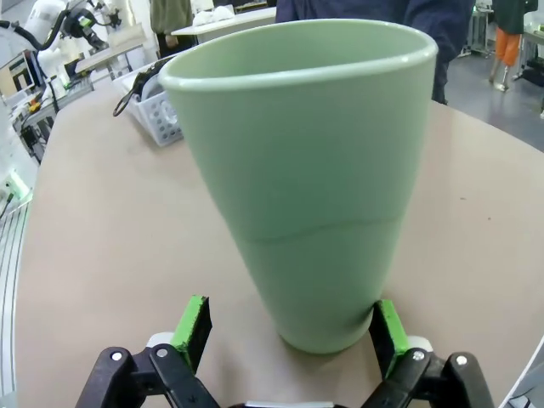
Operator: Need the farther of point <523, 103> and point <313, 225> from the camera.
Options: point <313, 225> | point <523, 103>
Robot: point <523, 103>
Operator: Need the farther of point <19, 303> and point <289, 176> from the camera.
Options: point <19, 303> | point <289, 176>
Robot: point <19, 303>
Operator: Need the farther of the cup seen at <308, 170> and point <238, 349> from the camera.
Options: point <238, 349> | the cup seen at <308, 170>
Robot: point <238, 349>
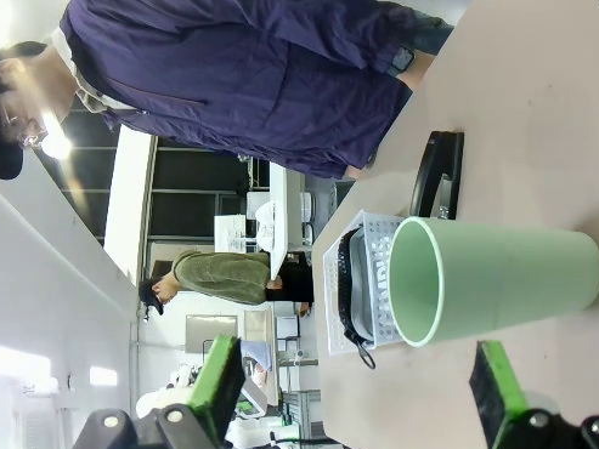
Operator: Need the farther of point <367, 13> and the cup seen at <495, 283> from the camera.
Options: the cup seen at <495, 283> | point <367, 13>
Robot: point <367, 13>
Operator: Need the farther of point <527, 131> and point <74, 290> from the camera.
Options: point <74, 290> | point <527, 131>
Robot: point <74, 290>
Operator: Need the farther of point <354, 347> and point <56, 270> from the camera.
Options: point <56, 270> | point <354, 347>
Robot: point <56, 270>
